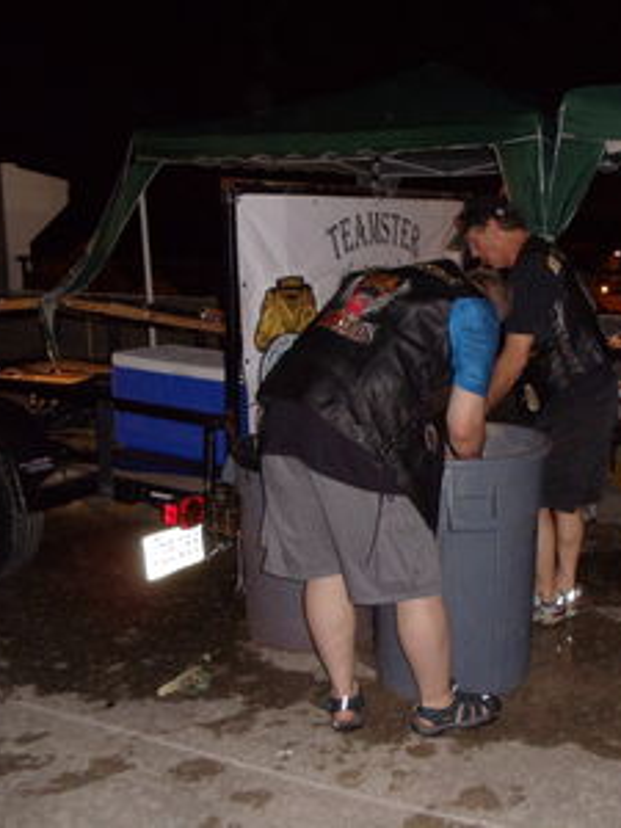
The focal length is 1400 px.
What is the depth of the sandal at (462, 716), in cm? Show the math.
Edges: (412, 721), (500, 701)
Actual size ≈ 28.9 cm
Apparent size = √((500 - 412)² + (721 - 701)²) = 90 px
Distance from the camera = focal length · actual size / apparent size = 1400 · 28.9 / 90 = 449.6 cm
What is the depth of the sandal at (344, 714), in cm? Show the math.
Edges: (344, 696), (344, 733)
Actual size ≈ 11.8 cm
Apparent size = 733 - 696 = 37 px
Distance from the camera = focal length · actual size / apparent size = 1400 · 11.8 / 37 = 446.5 cm
